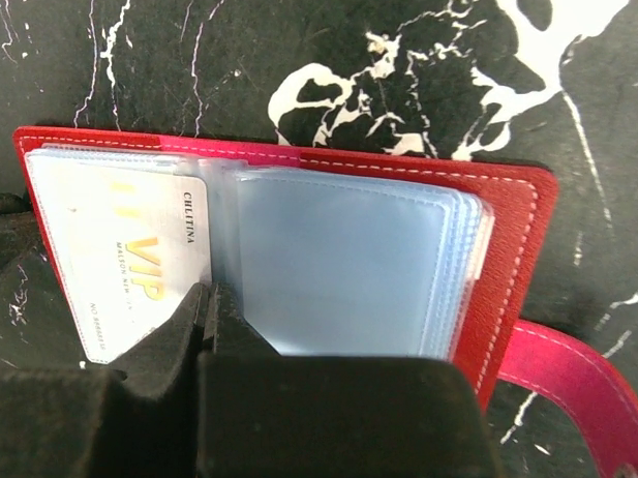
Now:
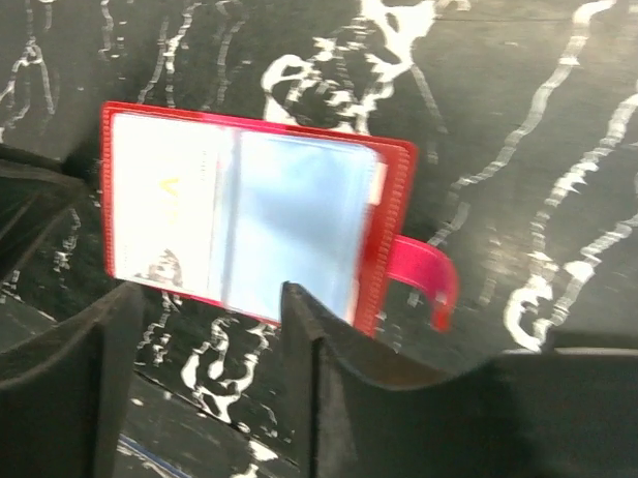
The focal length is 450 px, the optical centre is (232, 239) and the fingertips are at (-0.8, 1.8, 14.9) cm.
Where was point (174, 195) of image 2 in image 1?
[153, 262]
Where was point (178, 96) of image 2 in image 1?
[127, 123]
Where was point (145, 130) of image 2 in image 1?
[83, 180]
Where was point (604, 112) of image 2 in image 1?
out of view
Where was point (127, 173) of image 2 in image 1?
[69, 231]
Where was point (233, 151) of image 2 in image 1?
[224, 204]
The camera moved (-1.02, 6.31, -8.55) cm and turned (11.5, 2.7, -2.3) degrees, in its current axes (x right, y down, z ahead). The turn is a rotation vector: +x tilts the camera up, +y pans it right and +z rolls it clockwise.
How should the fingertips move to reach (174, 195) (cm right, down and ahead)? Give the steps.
Match in image 1: (153, 262)
Lens distortion: small
Corrected for the turn = (153, 262) rotated by (-11.5, -2.7, 2.3) degrees = (125, 352)
Shift in y = 352 − 195 = 157 px
Pixels from centre = 352 − 239 = 113 px
Depth = (focal length × move down − pixels from centre × move ahead) ÷ shift = (450 × 6.31 − 113 × (-8.55)) ÷ 157 = (2839.5 − (-966.15)) ÷ 157 = 3805.65 ÷ 157 = 24.2 cm
Right of the camera = (x − centre x) × depth ÷ focal length = (174 − 232) × 24.2 ÷ 450 = -3.1 cm
Down from the camera = (y − centre y) × depth ÷ focal length = (195 − 239) × 24.2 ÷ 450 = -2.4 cm
Offset = (right, down, depth) − fingertips = (-3.1, -2.4, 24.2) − (-0.8, 1.8, 14.9) = (-2.3, -4.2, 9.3) cm
Between the fingers? no
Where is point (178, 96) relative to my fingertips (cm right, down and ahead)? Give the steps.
Match in image 1: (127, 123)
Lens distortion: small
Corrected for the turn = (127, 123) rotated by (-11.5, -2.7, 2.3) degrees = (111, 211)
Shift in y = 211 − 96 = 115 px
Pixels from centre = 211 − 239 = -28 px
Depth = (focal length × move down − pixels from centre × move ahead) ÷ shift = (450 × 6.31 − (-28) × (-8.55)) ÷ 115 = (2839.5 − 239.4) ÷ 115 = 2600.1 ÷ 115 = 22.6 cm
Right of the camera = (x − centre x) × depth ÷ focal length = (178 − 232) × 22.6 ÷ 450 = -2.7 cm
Down from the camera = (y − centre y) × depth ÷ focal length = (96 − 239) × 22.6 ÷ 450 = -7.2 cm
Offset = (right, down, depth) − fingertips = (-2.7, -7.2, 22.6) − (-0.8, 1.8, 14.9) = (-1.9, -9.0, 7.7) cm
Between the fingers? no
